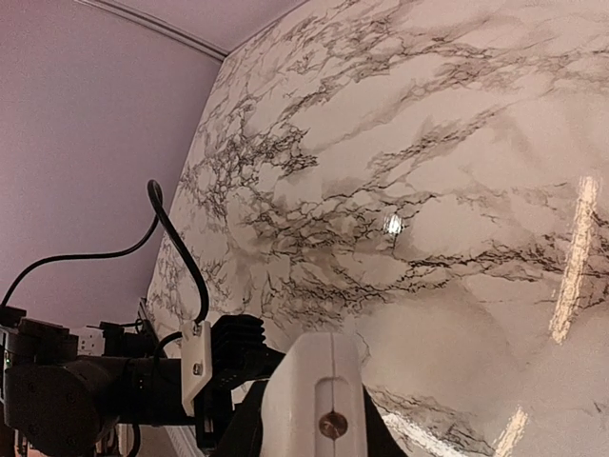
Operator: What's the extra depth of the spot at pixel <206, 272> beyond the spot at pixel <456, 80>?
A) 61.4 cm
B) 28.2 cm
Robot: B
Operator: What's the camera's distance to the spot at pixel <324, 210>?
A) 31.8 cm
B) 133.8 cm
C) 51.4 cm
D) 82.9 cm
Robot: A
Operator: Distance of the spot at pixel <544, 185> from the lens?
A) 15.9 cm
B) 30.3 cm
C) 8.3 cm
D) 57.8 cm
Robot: A
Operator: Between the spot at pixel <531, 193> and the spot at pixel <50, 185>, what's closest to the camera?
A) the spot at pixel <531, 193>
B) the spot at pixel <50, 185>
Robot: A
